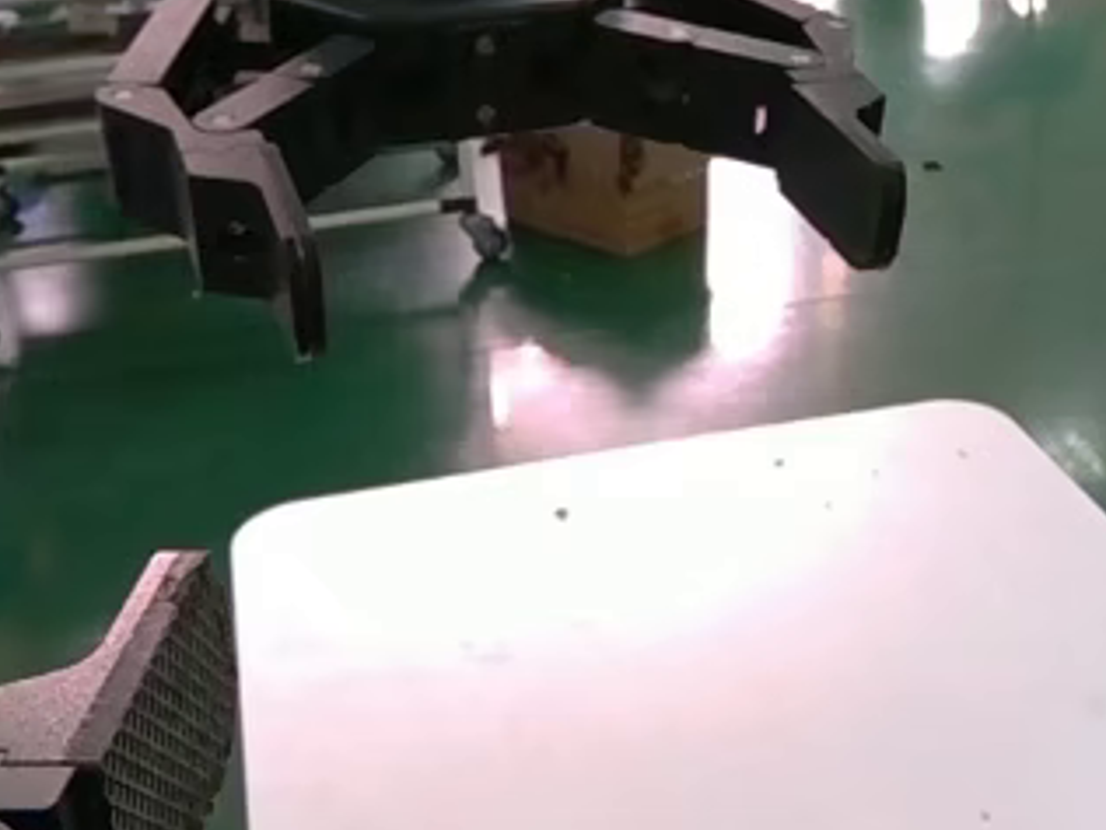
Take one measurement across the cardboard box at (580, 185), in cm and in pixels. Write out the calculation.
Actual span ≈ 43.7 cm
Opposite edges: (501, 166), (705, 215)
Span in pixels = sqrt((705 - 501)^2 + (215 - 166)^2) = 210 px
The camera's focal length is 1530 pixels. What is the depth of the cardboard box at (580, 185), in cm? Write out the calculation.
Distance = focal length * actual span / span in pixels = 1530 * 43.7 / 210 = 318.4 cm
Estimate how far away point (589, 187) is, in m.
3.031
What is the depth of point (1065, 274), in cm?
299.6
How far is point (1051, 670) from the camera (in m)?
0.894
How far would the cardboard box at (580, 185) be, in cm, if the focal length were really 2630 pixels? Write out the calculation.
Distance = focal length * actual span / span in pixels = 2630 * 43.7 / 210 = 547.3 cm
